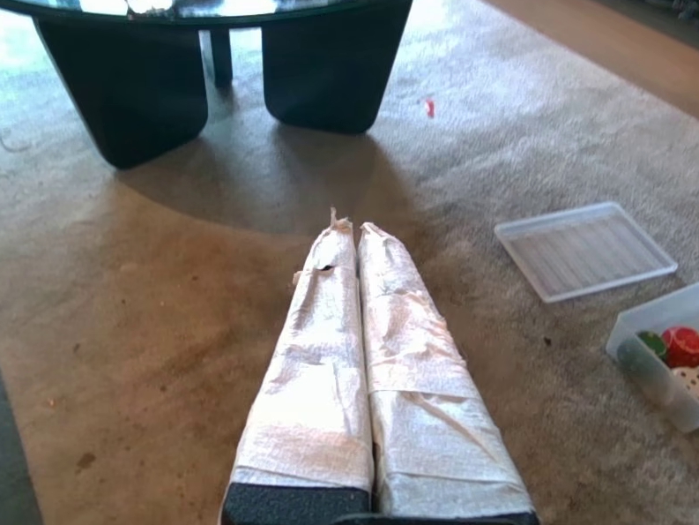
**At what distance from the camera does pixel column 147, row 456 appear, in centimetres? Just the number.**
73.9

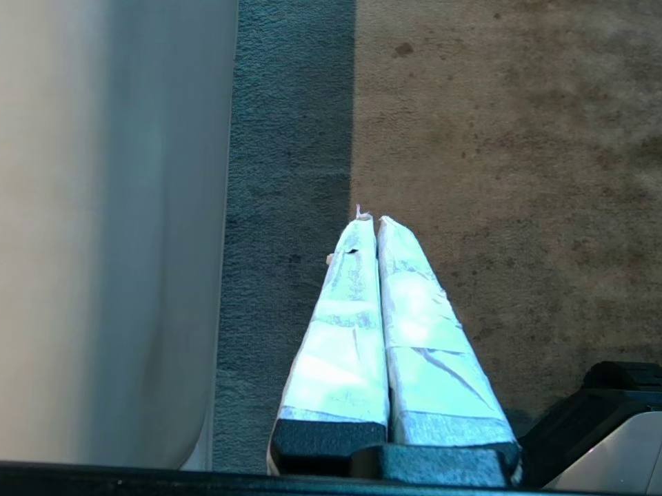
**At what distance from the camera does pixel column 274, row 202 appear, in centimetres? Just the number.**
61.6

